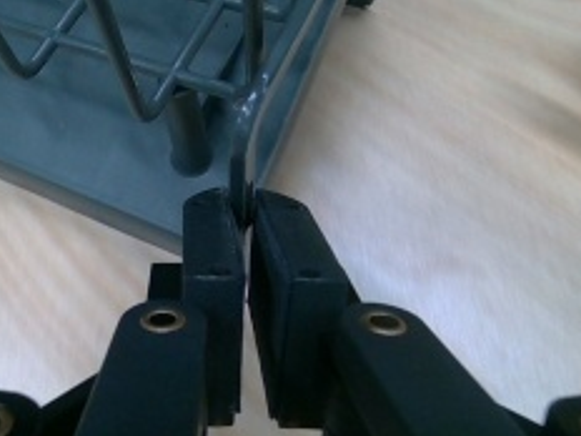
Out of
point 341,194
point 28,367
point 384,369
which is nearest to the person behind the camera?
point 384,369

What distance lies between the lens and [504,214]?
139 millimetres

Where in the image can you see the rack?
[81,31]

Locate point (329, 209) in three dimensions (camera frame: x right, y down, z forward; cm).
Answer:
(0.9, -0.2, 13.7)

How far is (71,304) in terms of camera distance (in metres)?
0.123

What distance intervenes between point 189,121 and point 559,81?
100mm

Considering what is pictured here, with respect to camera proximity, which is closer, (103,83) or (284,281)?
(284,281)

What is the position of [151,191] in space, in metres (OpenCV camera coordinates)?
(-0.033, -0.006, 0.124)

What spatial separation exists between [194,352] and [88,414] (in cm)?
1.5

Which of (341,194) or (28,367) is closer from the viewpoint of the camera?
(28,367)

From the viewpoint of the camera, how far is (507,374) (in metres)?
0.123

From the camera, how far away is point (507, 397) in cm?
12.1

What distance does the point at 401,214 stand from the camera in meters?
0.137

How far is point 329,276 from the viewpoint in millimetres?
77

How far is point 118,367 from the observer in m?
0.060

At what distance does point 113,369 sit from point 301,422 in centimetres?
3.4

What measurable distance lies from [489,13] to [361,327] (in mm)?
127

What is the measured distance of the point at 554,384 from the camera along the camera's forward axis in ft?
0.402
